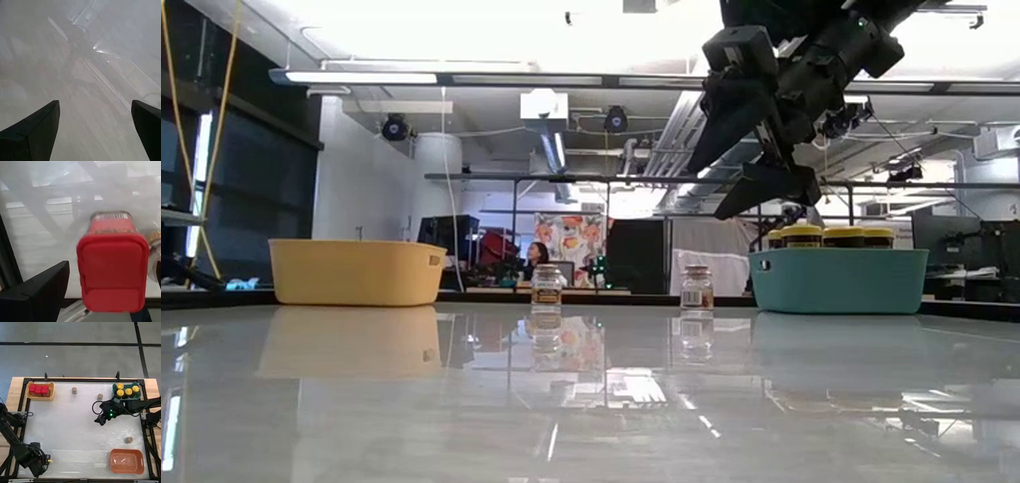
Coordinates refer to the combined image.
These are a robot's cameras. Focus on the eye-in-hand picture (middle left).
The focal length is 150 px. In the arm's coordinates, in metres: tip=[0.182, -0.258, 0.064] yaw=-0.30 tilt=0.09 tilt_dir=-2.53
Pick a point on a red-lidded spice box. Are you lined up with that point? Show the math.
Red-lidded spice box: at (112, 268)
Spot straight below the gripper: (114, 268)
Offset right in the picture ≈ -0.002 m
Offset up in the picture ≈ 0.009 m
Picture right, in the arm's axes = (cos(yaw), sin(yaw)) = (cos(-0.30), sin(-0.30)) = (0.955, -0.296)
Picture up, in the arm's axes = (-sin(yaw), cos(yaw)) = (0.296, 0.955)
Move = offset right · picture right + offset up · picture up = -0.002 · (0.955, -0.296) + 0.009 · (0.296, 0.955) = (0.001, 0.009) m
Goal = tip + move = (0.182, -0.258) + (0.001, 0.009) = (0.183, -0.249) m
Distance to move = √(0.001² + 0.009²) = 0.009 m
Lined up (within 0.02 m)? 0.009 < 0.02, so yes
